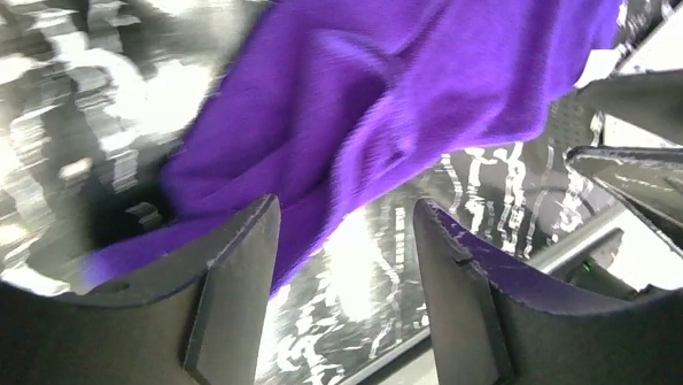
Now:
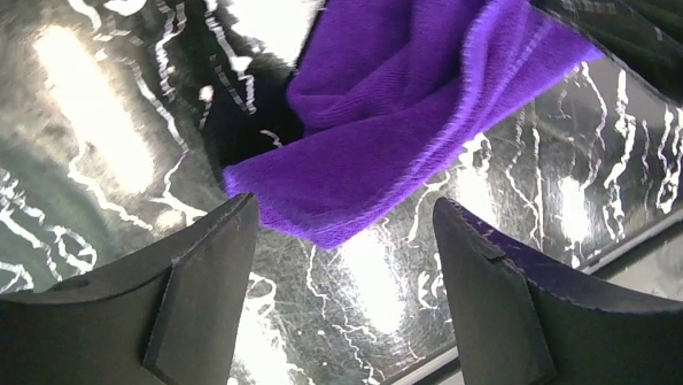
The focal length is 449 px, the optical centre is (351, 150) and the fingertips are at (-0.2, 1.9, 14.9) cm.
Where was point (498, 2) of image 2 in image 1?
[368, 125]
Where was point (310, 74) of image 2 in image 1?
[190, 159]
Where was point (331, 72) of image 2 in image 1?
[214, 159]
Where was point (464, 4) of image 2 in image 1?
[341, 117]
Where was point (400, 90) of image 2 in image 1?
[277, 189]
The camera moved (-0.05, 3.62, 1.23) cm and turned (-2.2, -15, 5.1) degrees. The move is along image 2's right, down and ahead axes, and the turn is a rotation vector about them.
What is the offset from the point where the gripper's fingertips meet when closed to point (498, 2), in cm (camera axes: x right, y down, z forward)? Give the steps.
Same point in image 1: (368, 125)
Lens distortion: small
Without the rotation = (368, 125) rotated by (2.2, 15, -5.1) degrees = (487, 99)
Shift in y = 99 - 2 = 97 px
Pixels from centre = 99 - 150 = -51 px
Depth = (focal length * move down - pixels from centre * move ahead) / shift = (449 * 3.62 - (-51) * 1.23) / 97 = (1625.38 - (-62.73)) / 97 = 1688.11 / 97 = 17.4 cm
Right of the camera = (x - centre x) * depth / focal length = (498 - 351) * 17.4 / 449 = 5.7 cm
Down from the camera = (y - centre y) * depth / focal length = (2 - 150) * 17.4 / 449 = -5.7 cm
From the fingertips = (right, down, depth) - fingertips = (5.7, -5.7, 17.4) - (-0.2, 1.9, 14.9) = (5.9, -7.6, 2.5) cm
Is that point where the fingertips would close? no
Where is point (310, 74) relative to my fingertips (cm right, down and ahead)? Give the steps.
Same point in image 1: (190, 159)
Lens distortion: small
Without the rotation = (190, 159) rotated by (2.2, 15, -5.1) degrees = (314, 150)
Shift in y = 150 - 74 = 76 px
Pixels from centre = 150 - 150 = 0 px
Depth = (focal length * move down - pixels from centre * move ahead) / shift = (449 * 3.62 - 0 * 1.23) / 76 = (1625.38 - 0) / 76 = 1625.38 / 76 = 21.4 cm
Right of the camera = (x - centre x) * depth / focal length = (310 - 351) * 21.4 / 449 = -2.0 cm
Down from the camera = (y - centre y) * depth / focal length = (74 - 150) * 21.4 / 449 = -3.6 cm
From the fingertips = (right, down, depth) - fingertips = (-2.0, -3.6, 21.4) - (-0.2, 1.9, 14.9) = (-1.8, -5.5, 6.5) cm
Is that point where the fingertips would close? no
